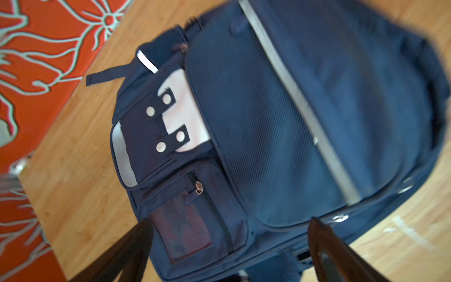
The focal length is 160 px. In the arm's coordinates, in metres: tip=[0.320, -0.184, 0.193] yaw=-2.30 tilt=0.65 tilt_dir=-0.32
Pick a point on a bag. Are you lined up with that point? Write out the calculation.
Bag: at (279, 119)
Spot straight below the gripper: (248, 196)
Offset right in the picture ≈ 0.035 m
Offset up in the picture ≈ 0.073 m
Picture right, in the arm's axes = (cos(yaw), sin(yaw)) = (cos(-2.30), sin(-2.30)) = (-0.666, -0.746)
Picture up, in the arm's axes = (-sin(yaw), cos(yaw)) = (0.746, -0.666)
Move = offset right × picture right + offset up × picture up = 0.035 × (-0.666, -0.746) + 0.073 × (0.746, -0.666) = (0.031, -0.075) m
New position = tip + move = (0.320, -0.184) + (0.031, -0.075) = (0.351, -0.259) m
Length of the move = √(0.031² + (-0.075)²) = 0.081 m
Lined up (within 0.02 m)? 0.081 ≥ 0.02, so no
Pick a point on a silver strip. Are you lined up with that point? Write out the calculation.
Silver strip: at (119, 148)
Spot straight below the gripper: (248, 196)
Offset right in the picture ≈ -0.235 m
Offset up in the picture ≈ 0.056 m
Picture right, in the arm's axes = (cos(yaw), sin(yaw)) = (cos(-2.30), sin(-2.30)) = (-0.666, -0.746)
Picture up, in the arm's axes = (-sin(yaw), cos(yaw)) = (0.746, -0.666)
Move = offset right × picture right + offset up × picture up = -0.235 × (-0.666, -0.746) + 0.056 × (0.746, -0.666) = (0.198, 0.138) m
New position = tip + move = (0.320, -0.184) + (0.198, 0.138) = (0.518, -0.046) m
Length of the move = √(0.198² + 0.138²) = 0.241 m
Lined up (within 0.02 m)? 0.241 ≥ 0.02, so no
